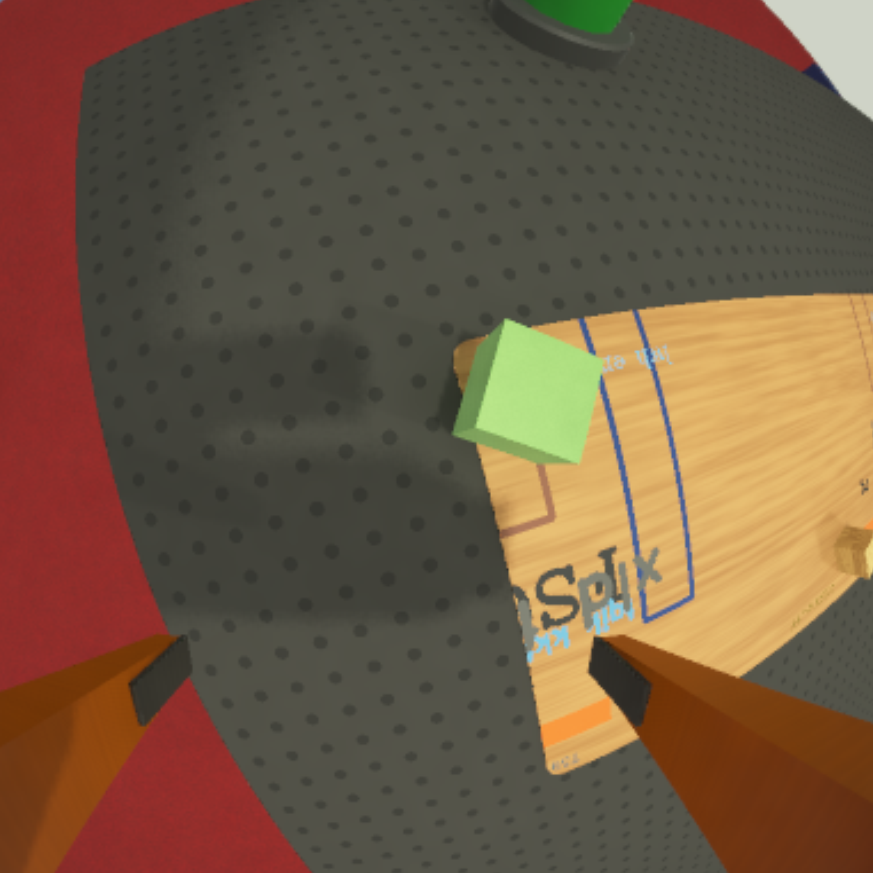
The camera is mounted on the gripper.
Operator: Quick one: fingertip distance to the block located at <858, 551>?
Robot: 29cm
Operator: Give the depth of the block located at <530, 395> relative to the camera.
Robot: 12cm
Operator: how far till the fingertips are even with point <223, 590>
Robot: 6cm
